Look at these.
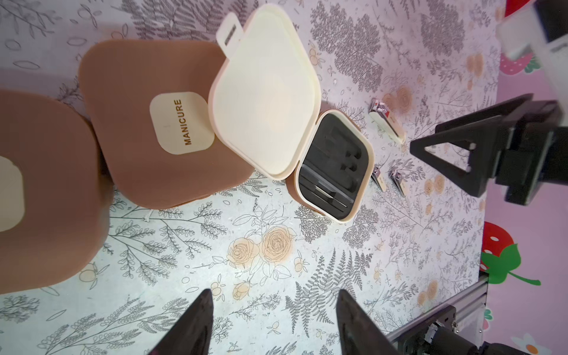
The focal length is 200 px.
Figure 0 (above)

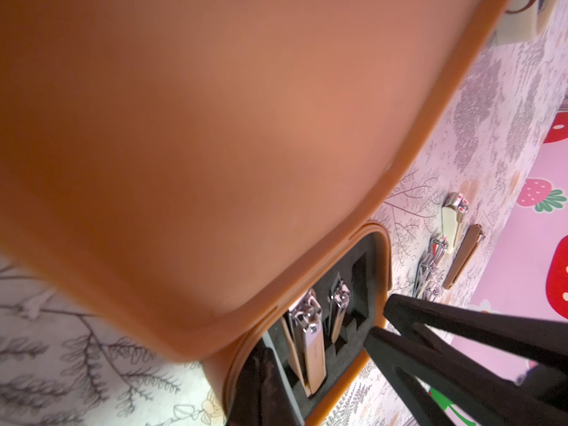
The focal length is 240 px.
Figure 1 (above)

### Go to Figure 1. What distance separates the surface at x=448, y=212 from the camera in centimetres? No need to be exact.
24 cm

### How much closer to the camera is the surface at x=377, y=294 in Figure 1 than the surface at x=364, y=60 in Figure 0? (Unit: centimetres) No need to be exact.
11 cm

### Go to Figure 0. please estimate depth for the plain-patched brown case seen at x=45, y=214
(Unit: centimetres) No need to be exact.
11 cm

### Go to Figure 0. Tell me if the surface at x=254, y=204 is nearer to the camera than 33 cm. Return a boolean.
true

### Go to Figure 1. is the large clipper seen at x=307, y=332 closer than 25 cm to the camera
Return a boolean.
true

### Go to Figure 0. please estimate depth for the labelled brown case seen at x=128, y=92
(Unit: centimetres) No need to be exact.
13 cm

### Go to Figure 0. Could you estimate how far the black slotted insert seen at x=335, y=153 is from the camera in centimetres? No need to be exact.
23 cm

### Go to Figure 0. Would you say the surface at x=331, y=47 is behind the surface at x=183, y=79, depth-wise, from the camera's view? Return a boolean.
true

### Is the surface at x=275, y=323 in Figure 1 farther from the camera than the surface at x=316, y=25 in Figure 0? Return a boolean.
false

